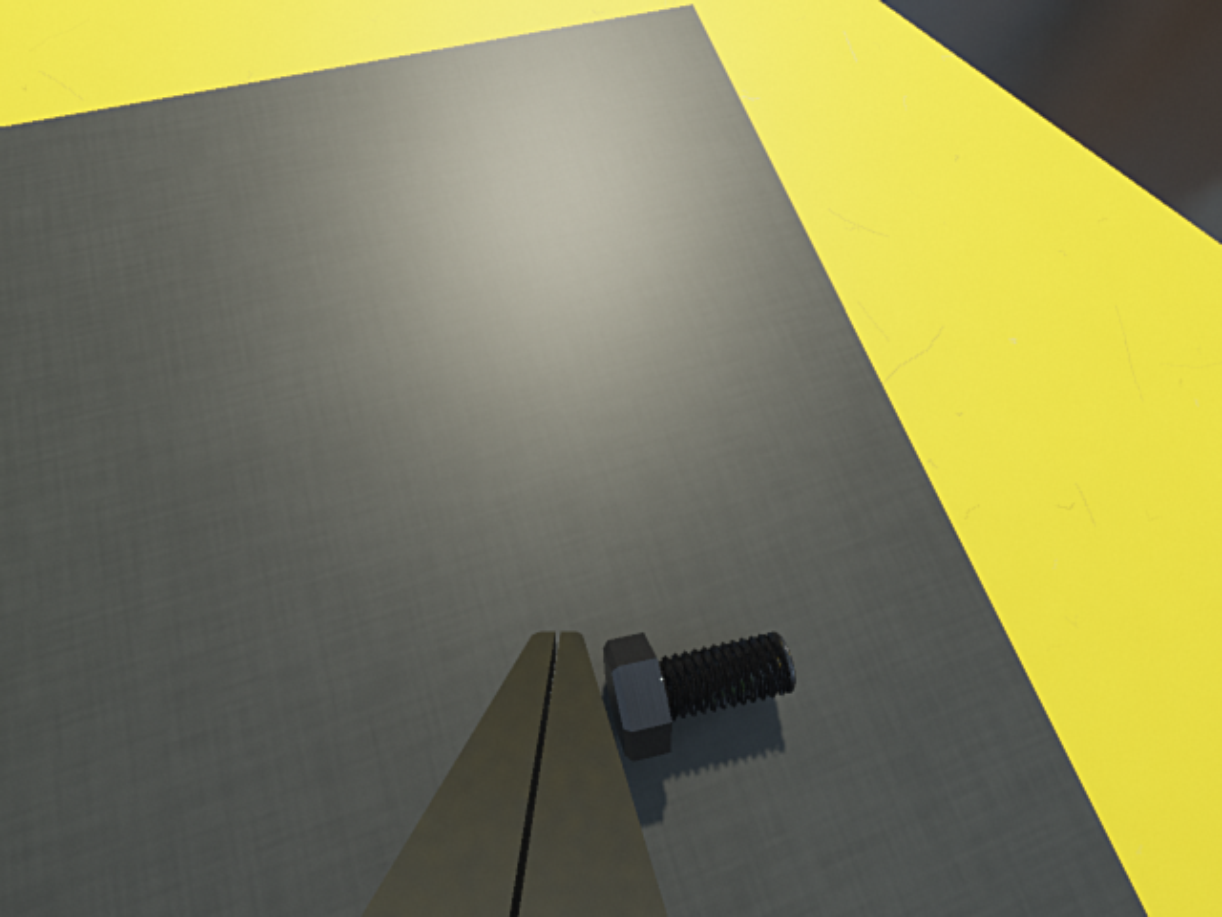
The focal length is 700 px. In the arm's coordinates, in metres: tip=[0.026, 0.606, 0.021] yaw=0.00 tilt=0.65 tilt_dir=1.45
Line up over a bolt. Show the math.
Bolt: at (688, 684)
Spot straight below the gripper: (555, 673)
Offset right in the picture ≈ 0.040 m
Offset up in the picture ≈ -0.005 m
Picture right, in the arm's axes = (cos(yaw), sin(yaw)) = (cos(0.00), sin(0.00)) = (1.000, 0.000)
Picture up, in the arm's axes = (-sin(yaw), cos(yaw)) = (0.000, 1.000)
Move = offset right × picture right + offset up × picture up = 0.040 × (1.000, 0.000) + (-0.005) × (0.000, 1.000) = (0.040, -0.005) m
Target = tip + move = (0.026, 0.606) + (0.040, -0.005) = (0.066, 0.601) m
Distance to move = √(0.040² + (-0.005)²) = 0.040 m
Lined up before moving (within 0.02 m)? 0.040 ≥ 0.02, so no
